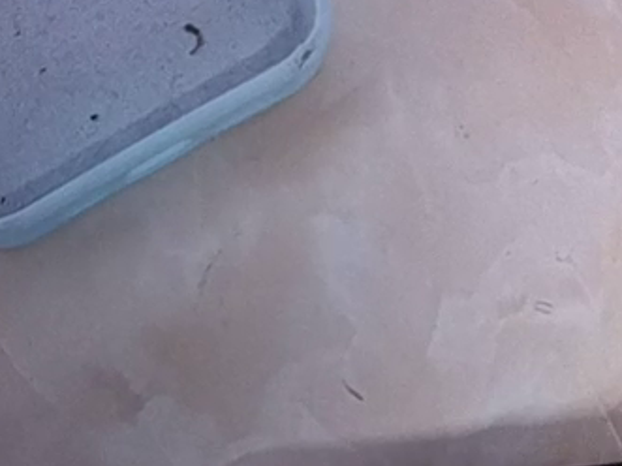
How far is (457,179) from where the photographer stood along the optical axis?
4.52 inches

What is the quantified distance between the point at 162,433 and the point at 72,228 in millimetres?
38

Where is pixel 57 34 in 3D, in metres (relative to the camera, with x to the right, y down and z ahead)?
(-0.044, -0.036, 0.109)

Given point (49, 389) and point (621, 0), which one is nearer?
point (49, 389)

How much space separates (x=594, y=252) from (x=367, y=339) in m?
0.046

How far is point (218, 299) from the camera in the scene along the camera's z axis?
108 millimetres

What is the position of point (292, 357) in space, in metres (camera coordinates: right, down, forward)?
(-0.003, 0.020, 0.107)

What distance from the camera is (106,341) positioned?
105mm

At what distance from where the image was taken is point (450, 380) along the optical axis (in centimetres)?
10.9

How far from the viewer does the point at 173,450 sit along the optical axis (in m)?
0.103

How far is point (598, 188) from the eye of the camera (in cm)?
11.8

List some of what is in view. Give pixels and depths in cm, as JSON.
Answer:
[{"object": "light blue case", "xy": [66, 32], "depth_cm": 10.9}]

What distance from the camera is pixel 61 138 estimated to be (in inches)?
4.18

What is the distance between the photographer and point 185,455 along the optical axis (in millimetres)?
103

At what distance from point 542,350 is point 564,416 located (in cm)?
1.3

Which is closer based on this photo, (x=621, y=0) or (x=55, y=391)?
(x=55, y=391)

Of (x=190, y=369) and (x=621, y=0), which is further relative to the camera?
(x=621, y=0)

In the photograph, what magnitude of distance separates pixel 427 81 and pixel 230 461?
0.244ft
